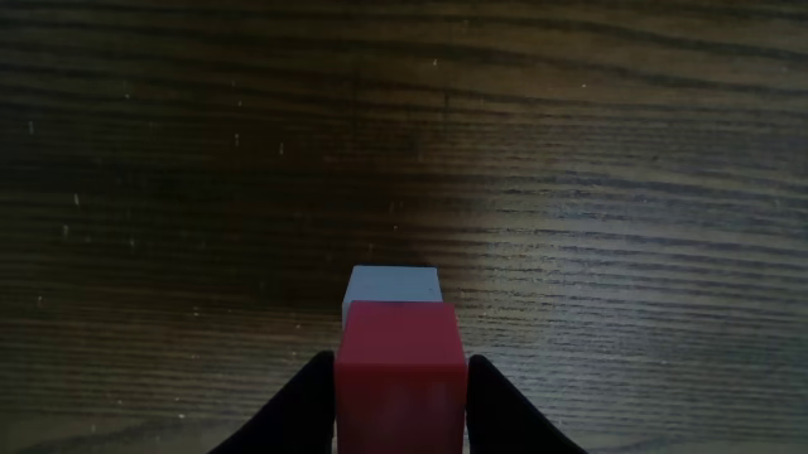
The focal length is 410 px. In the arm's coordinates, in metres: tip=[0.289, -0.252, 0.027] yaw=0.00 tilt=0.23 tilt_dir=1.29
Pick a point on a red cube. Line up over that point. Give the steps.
Red cube: at (402, 394)
Going straight down, the gripper lands at: (396, 379)
Gap right in the image ≈ 0.001 m
Gap up in the image ≈ 0.009 m, ignoring height (the point only appears below the landing spot because of the viewpoint)
Image right, in the arm's axes = (cos(yaw), sin(yaw)) = (cos(0.00), sin(0.00)) = (1.000, 0.000)
Image up, in the arm's axes = (-sin(yaw), cos(yaw)) = (0.000, 1.000)
Move = gap right × image right + gap up × image up = 0.001 × (1.000, 0.000) + 0.009 × (0.000, 1.000) = (0.001, 0.009) m
New position = tip + move = (0.289, -0.252) + (0.001, 0.009) = (0.290, -0.243) m
Distance to move = √(0.001² + 0.009²) = 0.009 m
Lined up to begin with (within 0.02 m)? 0.009 < 0.02, so yes
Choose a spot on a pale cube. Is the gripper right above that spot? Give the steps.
Pale cube: at (394, 284)
Going straight down, the gripper lands at: (396, 379)
Gap right in the image ≈ 0.000 m
Gap up in the image ≈ 0.015 m
Image right, in the arm's axes = (cos(yaw), sin(yaw)) = (cos(0.00), sin(0.00)) = (1.000, 0.000)
Image up, in the arm's axes = (-sin(yaw), cos(yaw)) = (0.000, 1.000)
Move = gap right × image right + gap up × image up = 0.000 × (1.000, 0.000) + 0.015 × (0.000, 1.000) = (0.000, 0.015) m
New position = tip + move = (0.289, -0.252) + (0.000, 0.015) = (0.289, -0.237) m
Distance to move = √(0.000² + 0.015²) = 0.015 m
Lined up (within 0.02 m)? 0.015 < 0.02, so yes
